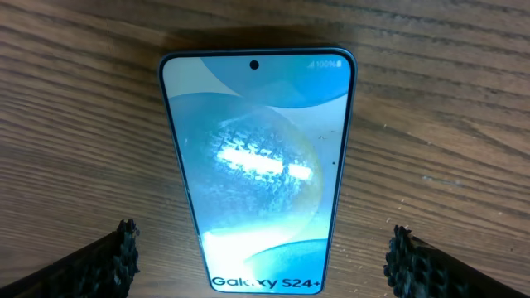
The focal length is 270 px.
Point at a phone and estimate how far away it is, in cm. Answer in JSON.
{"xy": [258, 102], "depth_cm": 10.5}
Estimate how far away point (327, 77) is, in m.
0.099
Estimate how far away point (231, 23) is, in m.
0.100
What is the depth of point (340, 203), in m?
0.145
